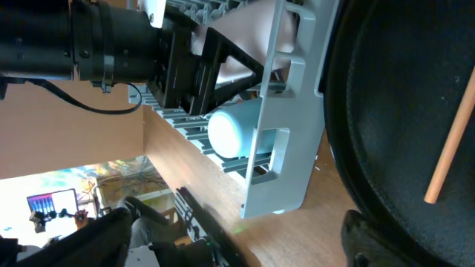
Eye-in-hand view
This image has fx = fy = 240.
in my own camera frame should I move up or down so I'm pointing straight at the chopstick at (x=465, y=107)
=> up
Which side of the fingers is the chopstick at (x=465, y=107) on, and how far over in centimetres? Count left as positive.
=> -17.4
